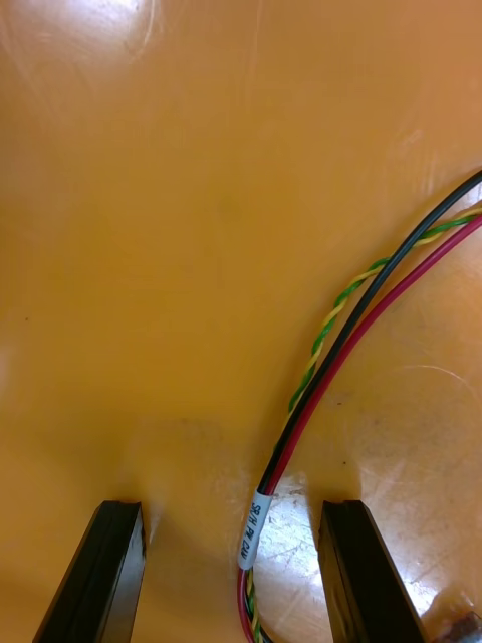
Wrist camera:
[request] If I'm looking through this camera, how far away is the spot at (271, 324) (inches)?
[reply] 3.4 in.
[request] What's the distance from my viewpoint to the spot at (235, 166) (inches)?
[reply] 3.1 in.
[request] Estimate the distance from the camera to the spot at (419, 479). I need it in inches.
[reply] 3.8 in.
